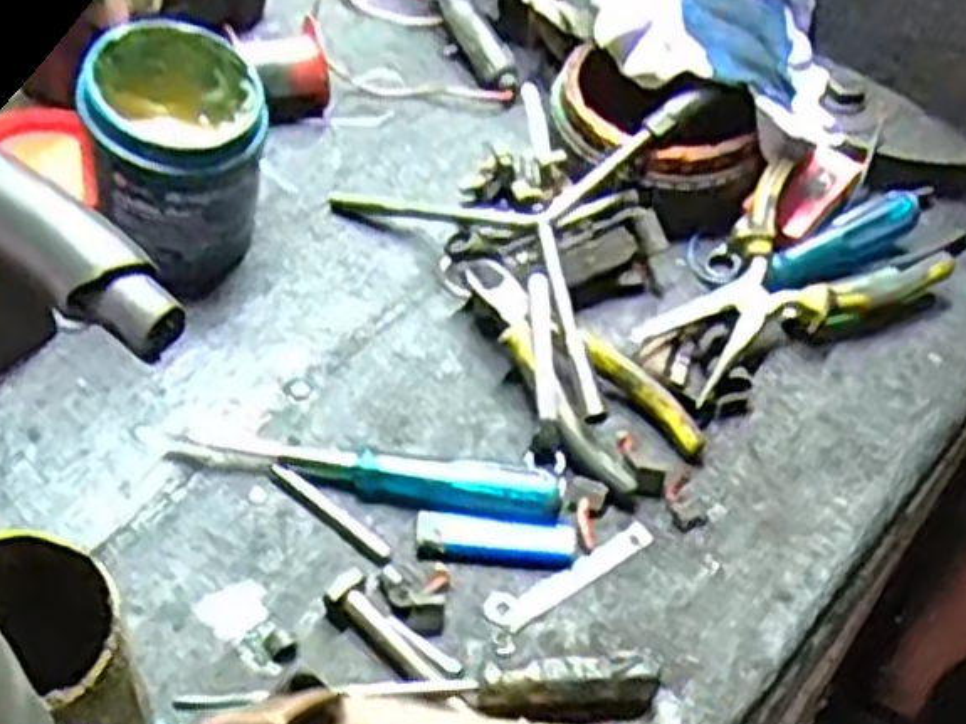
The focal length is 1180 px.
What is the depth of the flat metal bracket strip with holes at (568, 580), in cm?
59.5
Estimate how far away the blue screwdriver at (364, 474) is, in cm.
59.4
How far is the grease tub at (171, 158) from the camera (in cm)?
61.0
